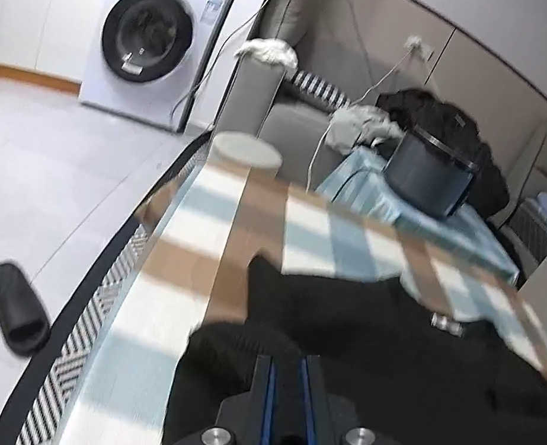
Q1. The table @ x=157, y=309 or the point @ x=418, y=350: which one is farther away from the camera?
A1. Comparing how far the table @ x=157, y=309 and the point @ x=418, y=350 are from the camera, the farther is the point @ x=418, y=350.

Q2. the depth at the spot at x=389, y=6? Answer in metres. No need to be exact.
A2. The scene depth at the spot at x=389, y=6 is 1.9m.

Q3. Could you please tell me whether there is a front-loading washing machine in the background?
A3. Yes, there is.

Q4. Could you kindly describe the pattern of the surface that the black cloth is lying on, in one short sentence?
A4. The black cloth is lying on a surface with a checkered pattern in brown, white and pale blue.

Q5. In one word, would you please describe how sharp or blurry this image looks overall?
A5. Blurry

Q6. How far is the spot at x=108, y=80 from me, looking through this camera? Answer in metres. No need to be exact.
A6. The range from the camera to the spot at x=108, y=80 is 1.8m.

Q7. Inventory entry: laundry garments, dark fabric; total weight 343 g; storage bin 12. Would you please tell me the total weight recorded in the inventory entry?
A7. The total weight recorded is 343 g.

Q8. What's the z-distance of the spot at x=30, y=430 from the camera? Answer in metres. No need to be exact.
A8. Seen from the camera, the spot at x=30, y=430 lies at a depth of 0.5m.

